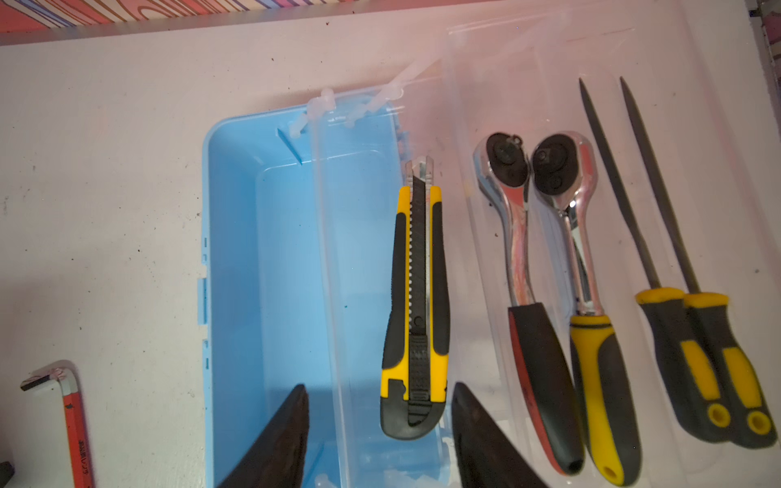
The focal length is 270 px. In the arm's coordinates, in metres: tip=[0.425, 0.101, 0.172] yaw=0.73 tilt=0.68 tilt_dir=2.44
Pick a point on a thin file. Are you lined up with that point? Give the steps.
Thin file: pixel (692, 363)
Going straight down, the gripper lands at: (385, 360)
Offset right in the picture ~ 0.136 m
Offset up in the picture ~ 0.005 m
Picture right, in the arm's axes = (cos(yaw), sin(yaw)) = (cos(0.73), sin(0.73)) = (0.745, 0.667)
Picture up, in the arm's axes = (-sin(yaw), cos(yaw)) = (-0.667, 0.745)
Move = offset right * picture right + offset up * picture up = 0.136 * (0.745, 0.667) + 0.005 * (-0.667, 0.745) = (0.098, 0.094) m
New position = tip + move = (0.425, 0.101) + (0.098, 0.094) = (0.523, 0.195) m
Length of the move = sqrt(0.098**2 + 0.094**2) = 0.136 m
Lined up (within 0.02 m)? 0.136 >= 0.02, so no
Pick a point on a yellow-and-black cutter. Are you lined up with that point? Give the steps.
Yellow-and-black cutter: pixel (416, 296)
Going straight down, the gripper lands at: (385, 360)
Offset right in the picture ~ 0.019 m
Offset up in the picture ~ 0.034 m
Picture right, in the arm's axes = (cos(yaw), sin(yaw)) = (cos(0.73), sin(0.73)) = (0.745, 0.667)
Picture up, in the arm's axes = (-sin(yaw), cos(yaw)) = (-0.667, 0.745)
Move = offset right * picture right + offset up * picture up = 0.019 * (0.745, 0.667) + 0.034 * (-0.667, 0.745) = (-0.009, 0.038) m
New position = tip + move = (0.425, 0.101) + (-0.009, 0.038) = (0.416, 0.139) m
Length of the move = sqrt((-0.009)**2 + 0.038**2) = 0.039 m
Lined up (within 0.02 m)? 0.039 >= 0.02, so no
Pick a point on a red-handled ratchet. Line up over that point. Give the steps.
Red-handled ratchet: pixel (532, 338)
Going straight down, the gripper lands at: (385, 360)
Offset right in the picture ~ 0.071 m
Offset up in the picture ~ 0.015 m
Picture right, in the arm's axes = (cos(yaw), sin(yaw)) = (cos(0.73), sin(0.73)) = (0.745, 0.667)
Picture up, in the arm's axes = (-sin(yaw), cos(yaw)) = (-0.667, 0.745)
Move = offset right * picture right + offset up * picture up = 0.071 * (0.745, 0.667) + 0.015 * (-0.667, 0.745) = (0.043, 0.059) m
New position = tip + move = (0.425, 0.101) + (0.043, 0.059) = (0.468, 0.160) m
Length of the move = sqrt(0.043**2 + 0.059**2) = 0.073 m
Lined up to begin with (within 0.02 m)? 0.073 >= 0.02, so no
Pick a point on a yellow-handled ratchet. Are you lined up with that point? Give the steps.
Yellow-handled ratchet: pixel (596, 359)
Going straight down, the gripper lands at: (385, 360)
Offset right in the picture ~ 0.095 m
Offset up in the picture ~ 0.007 m
Picture right, in the arm's axes = (cos(yaw), sin(yaw)) = (cos(0.73), sin(0.73)) = (0.745, 0.667)
Picture up, in the arm's axes = (-sin(yaw), cos(yaw)) = (-0.667, 0.745)
Move = offset right * picture right + offset up * picture up = 0.095 * (0.745, 0.667) + 0.007 * (-0.667, 0.745) = (0.066, 0.069) m
New position = tip + move = (0.425, 0.101) + (0.066, 0.069) = (0.491, 0.170) m
Length of the move = sqrt(0.066**2 + 0.069**2) = 0.095 m
Lined up (within 0.02 m)? 0.095 >= 0.02, so no
